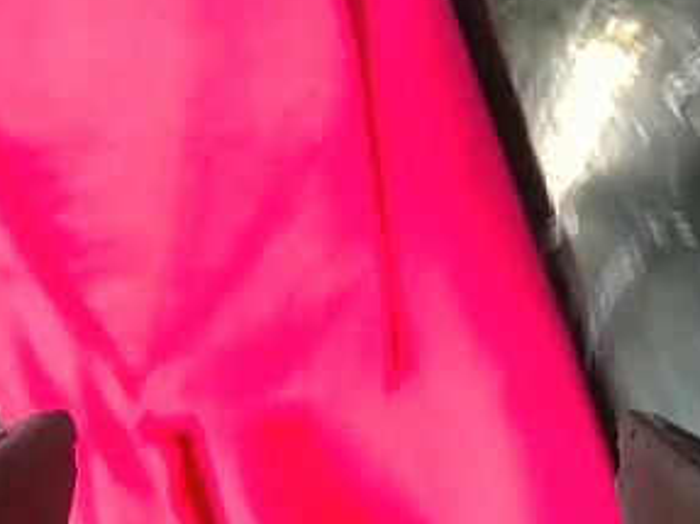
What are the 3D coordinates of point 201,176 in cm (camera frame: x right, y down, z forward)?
(-3.6, -2.1, 23.4)

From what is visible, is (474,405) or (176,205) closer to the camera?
(474,405)

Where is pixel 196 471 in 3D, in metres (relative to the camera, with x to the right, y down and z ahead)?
(-0.041, 0.057, 0.255)

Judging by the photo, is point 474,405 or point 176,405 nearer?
point 474,405

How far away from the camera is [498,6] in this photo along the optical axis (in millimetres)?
192

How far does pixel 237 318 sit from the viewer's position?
0.772 ft

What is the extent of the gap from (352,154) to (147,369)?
0.303ft

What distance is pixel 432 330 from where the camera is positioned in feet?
0.66

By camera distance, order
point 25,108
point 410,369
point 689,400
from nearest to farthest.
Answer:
point 689,400 < point 410,369 < point 25,108

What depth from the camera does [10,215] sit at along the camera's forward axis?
27.9 cm

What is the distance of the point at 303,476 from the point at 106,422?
0.226 feet

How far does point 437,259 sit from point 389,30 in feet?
0.15

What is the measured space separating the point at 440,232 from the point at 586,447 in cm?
5.3

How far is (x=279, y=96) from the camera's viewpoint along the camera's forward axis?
0.21 m

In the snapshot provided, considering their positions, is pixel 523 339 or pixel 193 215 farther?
pixel 193 215

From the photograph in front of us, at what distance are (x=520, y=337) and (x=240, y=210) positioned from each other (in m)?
0.07

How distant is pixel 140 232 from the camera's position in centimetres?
25.2

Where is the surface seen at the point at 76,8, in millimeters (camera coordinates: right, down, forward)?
(-70, -65, 247)

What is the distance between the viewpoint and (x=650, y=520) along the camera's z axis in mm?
131

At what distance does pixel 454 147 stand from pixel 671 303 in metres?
0.05

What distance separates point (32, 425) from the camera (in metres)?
0.13

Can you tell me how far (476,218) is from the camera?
19.1 centimetres

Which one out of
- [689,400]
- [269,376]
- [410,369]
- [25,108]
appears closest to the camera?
[689,400]
